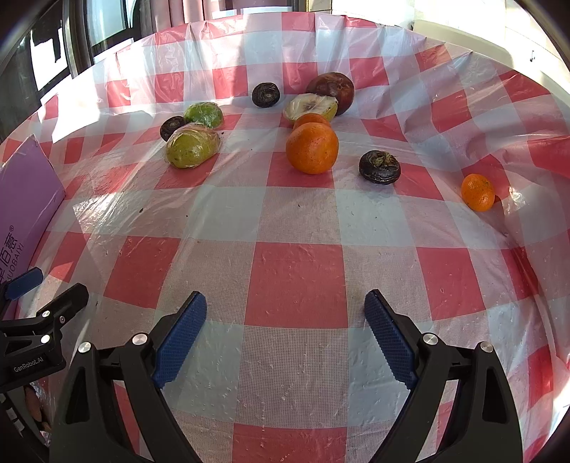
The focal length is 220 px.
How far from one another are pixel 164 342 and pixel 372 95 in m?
0.361

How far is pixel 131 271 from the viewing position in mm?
130

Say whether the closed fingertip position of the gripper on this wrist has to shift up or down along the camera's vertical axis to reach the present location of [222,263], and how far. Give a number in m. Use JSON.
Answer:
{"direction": "up", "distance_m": 0.020}

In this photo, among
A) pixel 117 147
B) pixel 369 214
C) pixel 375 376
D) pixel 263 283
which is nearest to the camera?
pixel 375 376

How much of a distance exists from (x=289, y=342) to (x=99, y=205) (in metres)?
0.238

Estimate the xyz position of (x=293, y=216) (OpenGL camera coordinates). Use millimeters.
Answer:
(5, 15, -158)

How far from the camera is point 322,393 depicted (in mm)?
89

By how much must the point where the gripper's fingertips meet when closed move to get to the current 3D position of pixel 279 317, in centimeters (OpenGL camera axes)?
(-0.5, -0.8, 1.5)

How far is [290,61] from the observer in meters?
0.253

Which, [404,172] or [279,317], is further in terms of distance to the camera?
[404,172]

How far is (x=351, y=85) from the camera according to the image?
238 millimetres

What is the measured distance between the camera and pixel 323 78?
0.234 meters

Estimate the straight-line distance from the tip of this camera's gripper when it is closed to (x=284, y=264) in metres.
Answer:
0.020

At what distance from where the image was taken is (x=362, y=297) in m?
0.120

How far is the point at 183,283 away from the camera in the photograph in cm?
12.6

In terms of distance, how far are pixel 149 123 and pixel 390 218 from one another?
392 millimetres

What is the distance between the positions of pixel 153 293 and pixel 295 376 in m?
0.101

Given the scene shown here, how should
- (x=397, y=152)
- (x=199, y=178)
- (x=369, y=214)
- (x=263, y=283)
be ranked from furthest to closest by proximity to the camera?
(x=397, y=152) → (x=199, y=178) → (x=369, y=214) → (x=263, y=283)

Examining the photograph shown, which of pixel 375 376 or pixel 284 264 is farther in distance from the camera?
pixel 284 264

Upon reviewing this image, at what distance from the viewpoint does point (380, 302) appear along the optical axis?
97mm

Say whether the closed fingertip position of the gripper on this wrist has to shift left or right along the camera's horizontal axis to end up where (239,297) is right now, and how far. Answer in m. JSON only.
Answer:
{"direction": "left", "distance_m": 0.028}

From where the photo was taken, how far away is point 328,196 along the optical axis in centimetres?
17.1

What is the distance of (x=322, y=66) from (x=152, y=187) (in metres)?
0.289

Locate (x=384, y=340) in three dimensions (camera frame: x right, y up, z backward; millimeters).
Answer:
(45, -47, -85)

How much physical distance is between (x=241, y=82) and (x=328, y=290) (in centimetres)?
33.2

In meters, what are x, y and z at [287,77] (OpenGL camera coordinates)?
(0.002, 0.244, -0.273)

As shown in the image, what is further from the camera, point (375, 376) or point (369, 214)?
point (369, 214)
